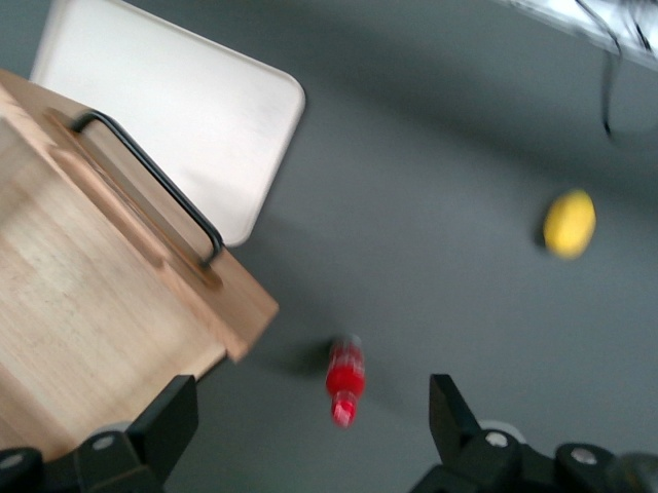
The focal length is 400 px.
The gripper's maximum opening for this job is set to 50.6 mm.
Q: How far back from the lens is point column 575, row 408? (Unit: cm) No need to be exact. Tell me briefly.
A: Somewhere near 63 cm.
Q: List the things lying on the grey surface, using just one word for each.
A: Box, tray, bottle, lemon
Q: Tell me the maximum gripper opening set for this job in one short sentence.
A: The maximum gripper opening is set to 50.6 mm.
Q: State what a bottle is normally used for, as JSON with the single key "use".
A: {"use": "holding liquids such as drinks"}
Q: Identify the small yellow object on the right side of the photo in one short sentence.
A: It is a smooth, yellow, oval object that looks like a lemon.
